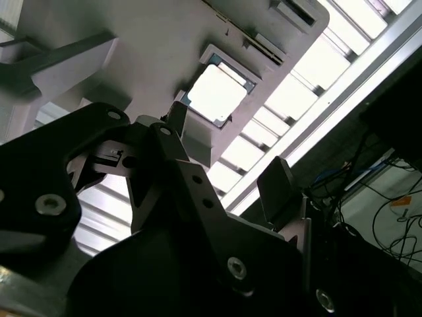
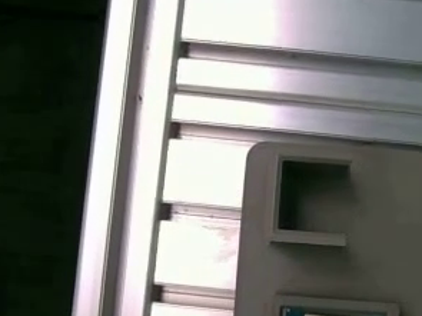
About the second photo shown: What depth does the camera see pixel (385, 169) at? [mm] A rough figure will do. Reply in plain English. Along the camera's viewing axis, pixel (385, 169) is 261 mm out.
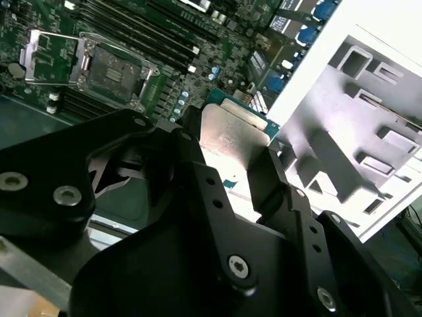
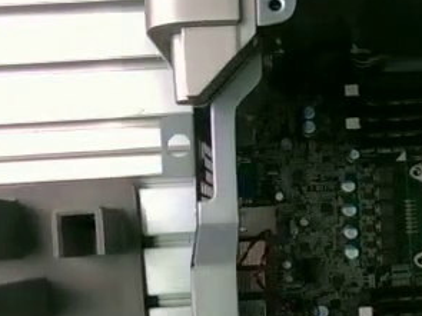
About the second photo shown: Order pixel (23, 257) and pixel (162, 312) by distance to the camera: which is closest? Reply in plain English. Between pixel (23, 257) and pixel (162, 312), the one more in the foreground is pixel (162, 312).
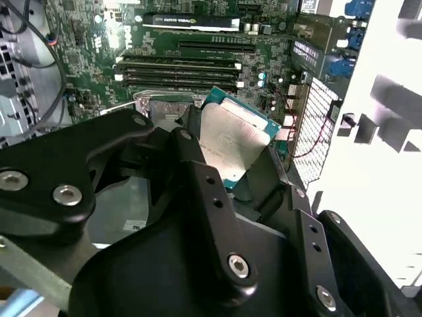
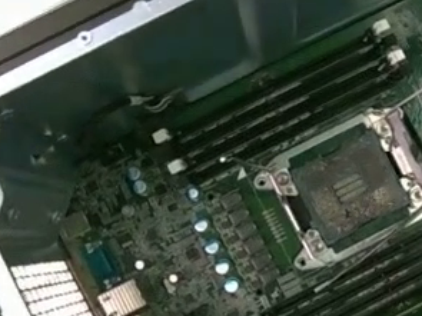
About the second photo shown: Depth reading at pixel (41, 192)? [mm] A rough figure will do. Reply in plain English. The distance between the lens and pixel (41, 192) is 1170 mm.
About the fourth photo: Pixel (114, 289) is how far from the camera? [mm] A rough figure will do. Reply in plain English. Pixel (114, 289) lies at roughly 376 mm from the camera.
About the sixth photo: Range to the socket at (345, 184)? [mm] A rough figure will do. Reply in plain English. From the lens, the socket at (345, 184) is about 344 mm away.
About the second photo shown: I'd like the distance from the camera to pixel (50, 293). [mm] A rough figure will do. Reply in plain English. The z-distance from the camera to pixel (50, 293) is 1135 mm.
